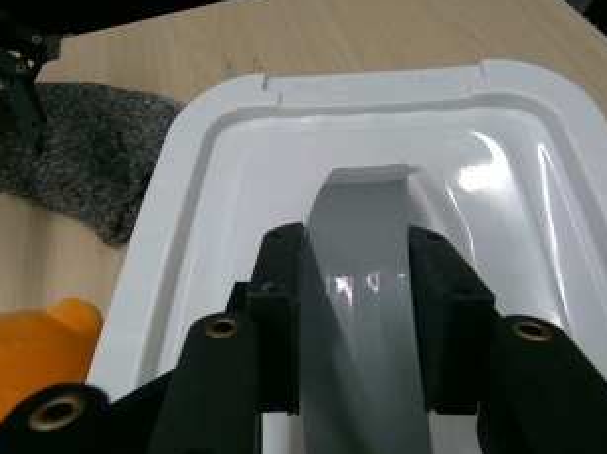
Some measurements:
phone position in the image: phone not found
